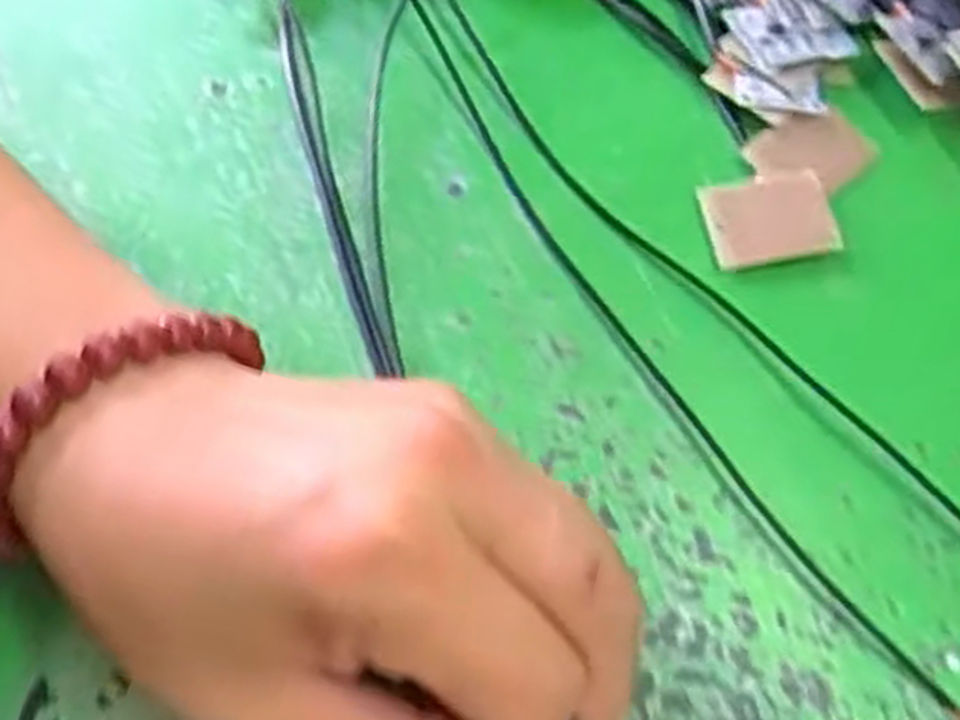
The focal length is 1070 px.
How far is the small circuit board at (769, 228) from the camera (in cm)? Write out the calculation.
Edges: (706, 231), (831, 208)
Physical size ~ 3.3 cm
Apparent size = sqrt((831 - 706)**2 + (231 - 208)**2) = 127 px
Distance from the camera = focal length * physical size / apparent size = 1070 * 3.3 / 127 = 27.8 cm
